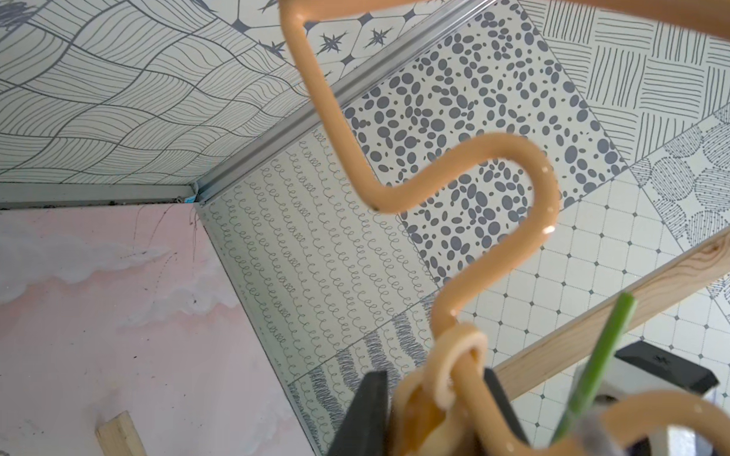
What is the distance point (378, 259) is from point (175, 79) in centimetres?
37.4

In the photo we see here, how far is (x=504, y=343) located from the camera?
615 mm

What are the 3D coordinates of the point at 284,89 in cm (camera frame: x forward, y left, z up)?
(57.2, 11.2, 18.8)

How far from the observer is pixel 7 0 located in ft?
0.919

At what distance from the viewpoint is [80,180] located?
1.729ft

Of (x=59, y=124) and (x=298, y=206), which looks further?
(x=298, y=206)

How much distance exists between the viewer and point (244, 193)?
2.401 ft

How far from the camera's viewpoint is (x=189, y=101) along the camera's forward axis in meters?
0.486

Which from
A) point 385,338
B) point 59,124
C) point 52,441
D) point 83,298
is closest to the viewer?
point 52,441

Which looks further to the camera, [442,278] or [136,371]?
[442,278]

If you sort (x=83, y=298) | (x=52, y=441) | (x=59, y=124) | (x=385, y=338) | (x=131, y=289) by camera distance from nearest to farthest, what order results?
(x=52, y=441)
(x=59, y=124)
(x=83, y=298)
(x=131, y=289)
(x=385, y=338)

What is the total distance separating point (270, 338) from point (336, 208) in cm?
23.7

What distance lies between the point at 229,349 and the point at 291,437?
5.71 inches

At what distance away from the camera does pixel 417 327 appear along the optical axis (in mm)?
656

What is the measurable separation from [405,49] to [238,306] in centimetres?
45.1

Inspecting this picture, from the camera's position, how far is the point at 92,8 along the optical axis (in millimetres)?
314

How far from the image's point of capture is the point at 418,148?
2.078ft

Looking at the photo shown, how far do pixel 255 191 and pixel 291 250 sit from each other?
0.117 metres

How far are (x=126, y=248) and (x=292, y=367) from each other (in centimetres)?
32.3

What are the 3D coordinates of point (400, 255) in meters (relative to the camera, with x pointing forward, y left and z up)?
(0.655, -0.062, -0.038)

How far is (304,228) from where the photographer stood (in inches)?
27.69

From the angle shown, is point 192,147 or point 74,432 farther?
point 192,147

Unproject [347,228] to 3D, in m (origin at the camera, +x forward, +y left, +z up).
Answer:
(0.680, 0.025, 0.003)
